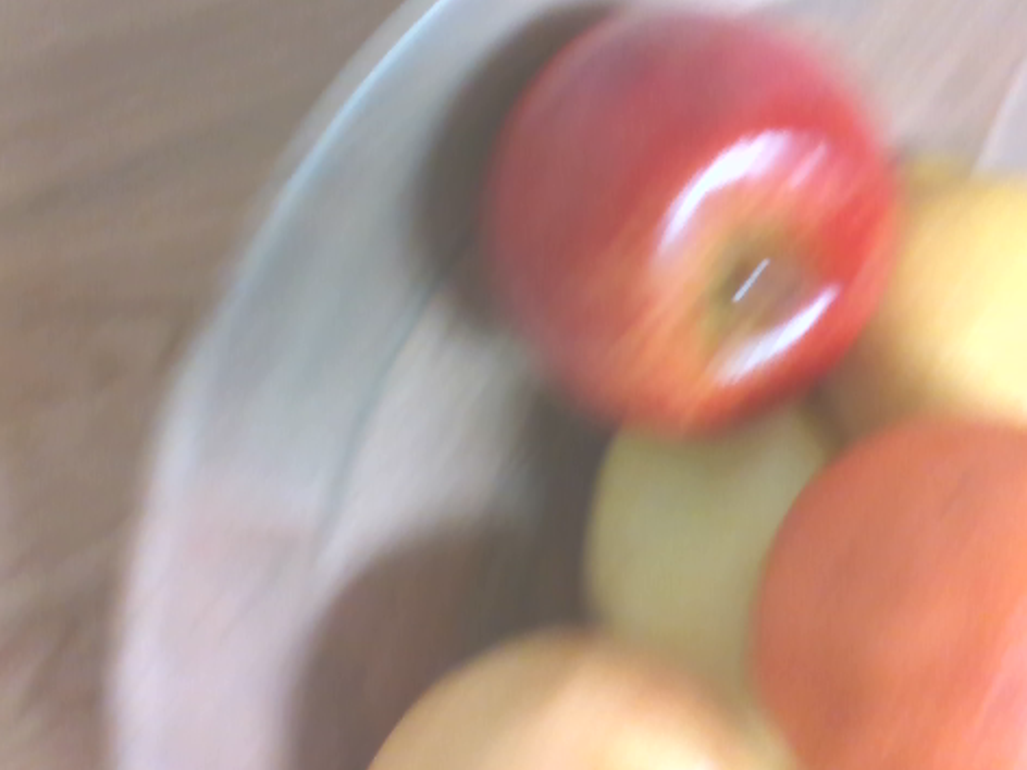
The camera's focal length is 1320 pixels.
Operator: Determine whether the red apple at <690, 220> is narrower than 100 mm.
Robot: yes
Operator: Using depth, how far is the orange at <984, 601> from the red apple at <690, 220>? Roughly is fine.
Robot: 75 mm
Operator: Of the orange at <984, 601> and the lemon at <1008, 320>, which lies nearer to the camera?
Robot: the orange
